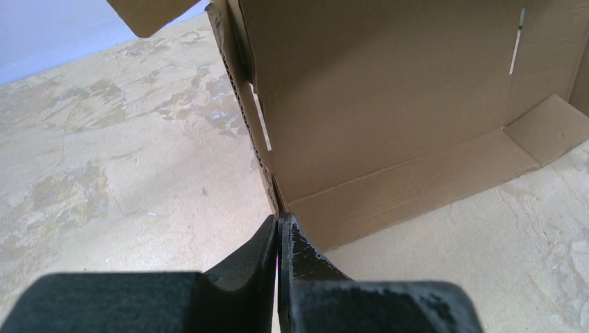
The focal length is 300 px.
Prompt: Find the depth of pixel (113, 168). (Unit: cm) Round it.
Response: 32 cm.

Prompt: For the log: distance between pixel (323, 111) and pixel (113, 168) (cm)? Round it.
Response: 24 cm.

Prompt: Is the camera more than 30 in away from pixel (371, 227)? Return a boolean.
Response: False

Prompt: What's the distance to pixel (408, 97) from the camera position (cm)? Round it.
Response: 25 cm.

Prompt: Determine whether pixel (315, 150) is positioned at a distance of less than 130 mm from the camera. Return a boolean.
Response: False

